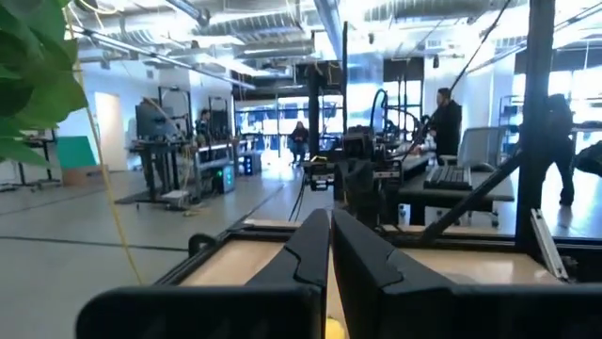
Which is at less depth: point [212, 24] or point [34, 257]?
Answer: Point [34, 257]
depth of point [413, 54]
Report lengths in m.
Answer: About 4.74 meters
Give me the range from the camera to point [55, 216]. Report lengths in m.
Answer: About 4.02 meters
